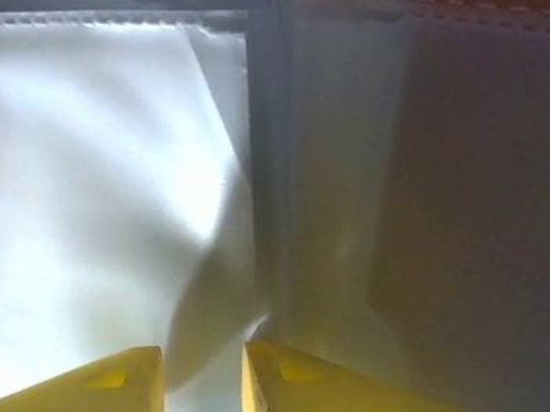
Query: gap between jaw tips and the holder @ (503, 230) (millimetres)?
Result: Approx. 48 millimeters.
